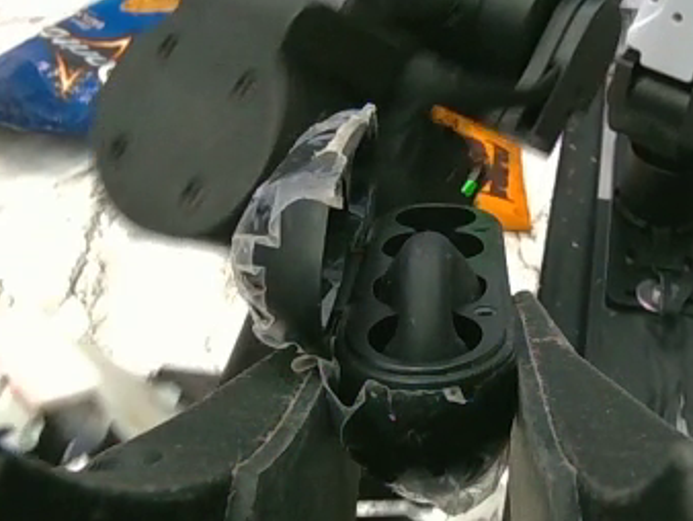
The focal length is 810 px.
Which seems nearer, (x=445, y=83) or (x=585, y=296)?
(x=445, y=83)

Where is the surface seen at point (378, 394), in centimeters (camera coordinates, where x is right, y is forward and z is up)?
(0.4, 9.6, -1.6)

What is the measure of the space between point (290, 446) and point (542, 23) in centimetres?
17.5

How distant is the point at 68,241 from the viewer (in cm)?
60.0

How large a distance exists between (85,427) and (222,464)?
14.9cm

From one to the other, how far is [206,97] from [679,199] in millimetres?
425

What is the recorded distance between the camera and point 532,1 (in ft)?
0.710

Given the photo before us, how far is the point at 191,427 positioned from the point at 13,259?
0.543 meters

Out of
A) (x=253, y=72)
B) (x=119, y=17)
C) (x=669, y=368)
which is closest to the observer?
(x=253, y=72)

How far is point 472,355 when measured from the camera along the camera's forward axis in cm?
9.7

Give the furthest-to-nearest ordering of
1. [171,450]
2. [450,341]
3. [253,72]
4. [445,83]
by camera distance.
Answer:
1. [445,83]
2. [253,72]
3. [450,341]
4. [171,450]

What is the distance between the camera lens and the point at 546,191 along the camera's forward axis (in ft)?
1.983

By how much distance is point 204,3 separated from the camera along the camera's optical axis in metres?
0.192

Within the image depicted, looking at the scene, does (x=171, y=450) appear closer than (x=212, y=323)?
Yes

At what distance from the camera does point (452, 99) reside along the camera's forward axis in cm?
22.1

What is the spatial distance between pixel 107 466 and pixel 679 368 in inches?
18.24

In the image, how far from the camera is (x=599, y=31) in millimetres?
231

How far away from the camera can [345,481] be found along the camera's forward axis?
121 millimetres

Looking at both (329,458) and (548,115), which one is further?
(548,115)

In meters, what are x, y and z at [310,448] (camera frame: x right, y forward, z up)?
(-0.004, 0.094, -0.021)

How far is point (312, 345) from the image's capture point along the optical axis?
102 mm

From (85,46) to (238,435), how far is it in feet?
2.319

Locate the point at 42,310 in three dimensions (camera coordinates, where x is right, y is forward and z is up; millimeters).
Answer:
(-194, 555, -31)
